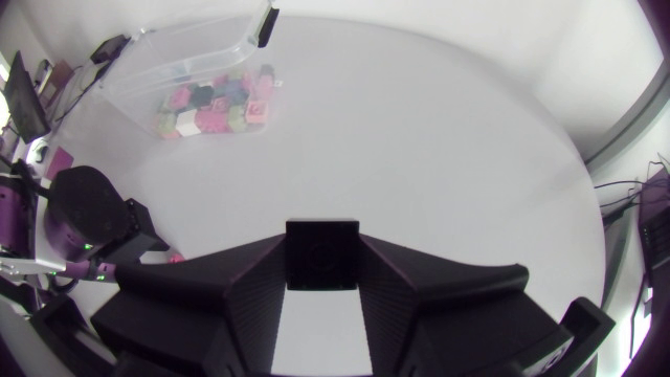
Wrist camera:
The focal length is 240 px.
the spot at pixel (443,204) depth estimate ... 305mm
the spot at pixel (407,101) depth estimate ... 384mm
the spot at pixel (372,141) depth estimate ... 351mm
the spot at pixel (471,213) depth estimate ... 297mm
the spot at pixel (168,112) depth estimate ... 299mm
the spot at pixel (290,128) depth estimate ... 368mm
